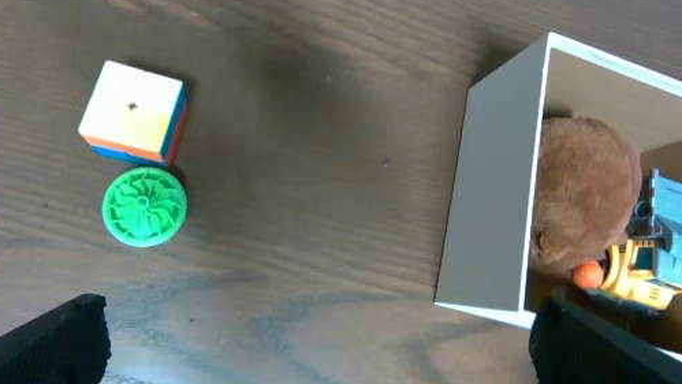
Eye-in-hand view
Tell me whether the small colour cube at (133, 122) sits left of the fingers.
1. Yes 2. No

1

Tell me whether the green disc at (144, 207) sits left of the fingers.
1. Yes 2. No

1

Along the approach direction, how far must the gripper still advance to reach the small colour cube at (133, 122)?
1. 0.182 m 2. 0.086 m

1

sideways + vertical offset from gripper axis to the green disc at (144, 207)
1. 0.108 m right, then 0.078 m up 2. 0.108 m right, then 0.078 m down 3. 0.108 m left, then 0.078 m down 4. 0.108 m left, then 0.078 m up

3

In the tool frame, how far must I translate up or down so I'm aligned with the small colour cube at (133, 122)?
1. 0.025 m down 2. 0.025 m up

1

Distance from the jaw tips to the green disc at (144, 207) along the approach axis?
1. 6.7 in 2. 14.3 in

1

